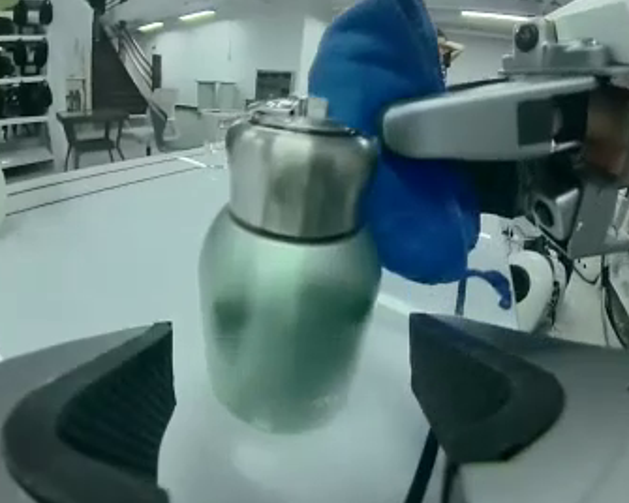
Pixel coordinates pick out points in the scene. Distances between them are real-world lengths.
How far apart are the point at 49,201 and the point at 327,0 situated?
5.118 metres

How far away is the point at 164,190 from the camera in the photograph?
35.0 cm

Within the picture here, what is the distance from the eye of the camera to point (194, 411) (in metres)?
0.131

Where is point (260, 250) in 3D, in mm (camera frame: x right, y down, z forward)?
(-17, 0, 87)

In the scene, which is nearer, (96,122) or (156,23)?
(96,122)

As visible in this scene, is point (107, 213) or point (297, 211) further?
point (107, 213)

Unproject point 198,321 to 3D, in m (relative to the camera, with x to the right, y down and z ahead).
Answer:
(-0.076, 0.049, 0.182)

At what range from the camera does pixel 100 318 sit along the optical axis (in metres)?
0.161

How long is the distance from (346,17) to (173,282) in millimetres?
211

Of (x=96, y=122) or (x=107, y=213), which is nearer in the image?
(x=107, y=213)

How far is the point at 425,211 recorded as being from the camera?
0.126 metres

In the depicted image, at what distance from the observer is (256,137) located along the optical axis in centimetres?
7.8

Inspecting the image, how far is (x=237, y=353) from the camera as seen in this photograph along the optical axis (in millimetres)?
105

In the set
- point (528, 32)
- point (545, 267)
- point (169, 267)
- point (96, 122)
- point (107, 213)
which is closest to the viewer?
point (528, 32)

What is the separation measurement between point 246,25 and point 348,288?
199.85 inches

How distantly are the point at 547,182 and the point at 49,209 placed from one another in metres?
0.452

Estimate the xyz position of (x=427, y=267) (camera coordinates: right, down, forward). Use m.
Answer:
(0.053, 0.009, 0.134)

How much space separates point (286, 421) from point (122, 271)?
170 millimetres

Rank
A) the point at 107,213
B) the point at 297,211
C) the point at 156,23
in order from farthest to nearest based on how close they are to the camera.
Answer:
the point at 156,23
the point at 107,213
the point at 297,211

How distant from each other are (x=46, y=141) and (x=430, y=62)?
12.958 feet

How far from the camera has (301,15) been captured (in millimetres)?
3505

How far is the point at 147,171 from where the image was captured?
397 millimetres

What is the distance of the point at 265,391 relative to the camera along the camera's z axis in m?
0.112
